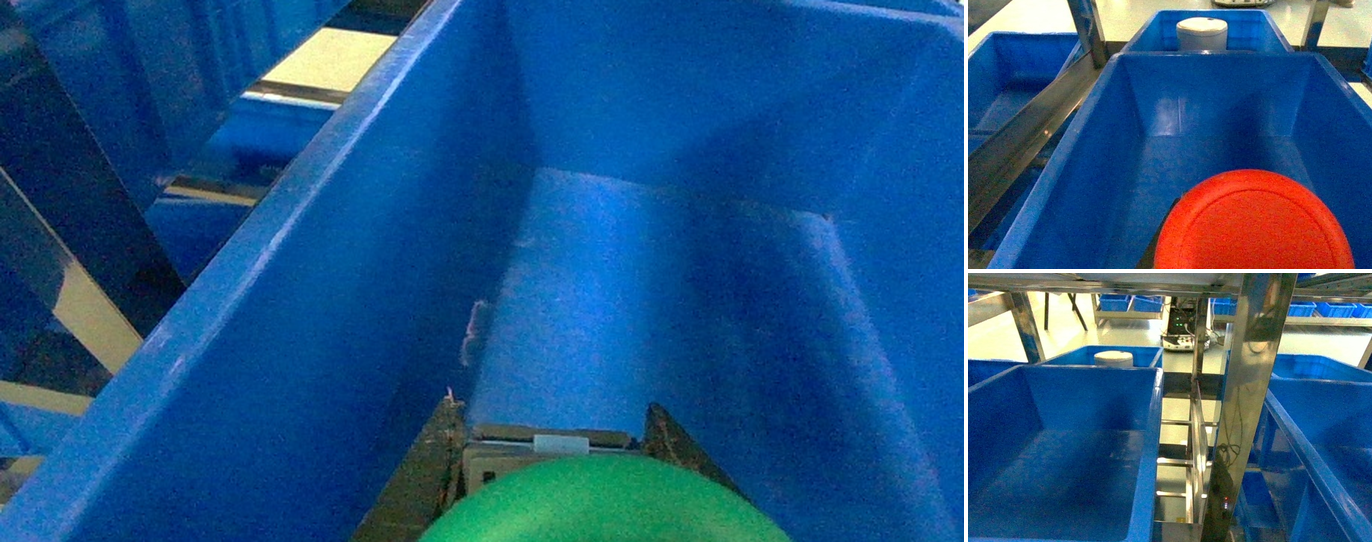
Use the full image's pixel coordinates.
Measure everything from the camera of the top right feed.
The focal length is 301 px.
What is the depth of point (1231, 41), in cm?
94.1
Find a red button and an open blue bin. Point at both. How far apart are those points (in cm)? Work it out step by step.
Red button: at (1255, 244), depth ≈ 6.1 cm
Open blue bin: at (1090, 144), depth ≈ 35.2 cm
Difference across the image ≈ 14.1 cm
Depth difference = 35.2 − 6.1 = 29.1 cm
Total distance = √(difference across the image² + depth difference²) = √(14.1² + 29.1²) = 32.3 cm
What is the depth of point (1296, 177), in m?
0.514
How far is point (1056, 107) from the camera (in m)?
0.728
